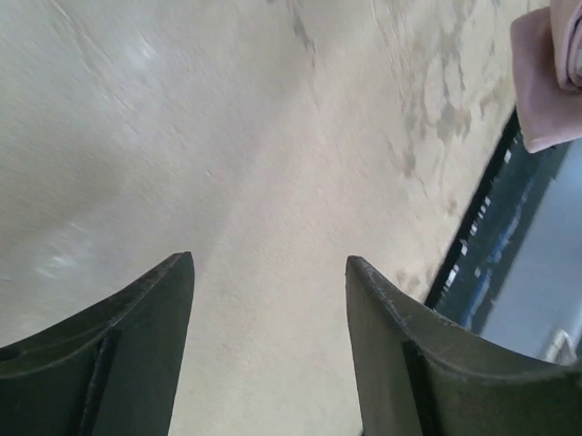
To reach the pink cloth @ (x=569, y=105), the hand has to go right.
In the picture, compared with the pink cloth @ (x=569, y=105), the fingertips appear lower.
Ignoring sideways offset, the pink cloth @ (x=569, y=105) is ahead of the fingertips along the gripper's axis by 48 millimeters.
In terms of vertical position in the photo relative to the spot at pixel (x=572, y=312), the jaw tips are further up.
